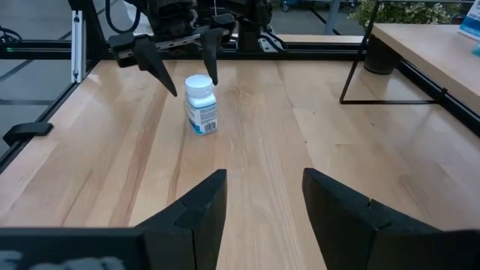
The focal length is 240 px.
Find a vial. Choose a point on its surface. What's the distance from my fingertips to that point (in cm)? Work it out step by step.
Where the fingertips would meet: at (264, 177), depth ≈ 10.9 cm
Vial: at (200, 100), depth ≈ 35.6 cm
Ahead = object depth - fingertip depth = 35.6 - 10.9 = 24.7 cm
Right of the fingertips ≈ -7.0 cm
Down from the fingertips ≈ -7.1 cm
Distance = sqrt(ahead^2 + right^2 + down^2) = sqrt(24.7^2 + (-7.0)^2 + (-7.1)^2) = 26.6 cm
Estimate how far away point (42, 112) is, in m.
0.416
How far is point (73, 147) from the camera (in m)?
0.357
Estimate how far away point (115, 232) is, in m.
0.035
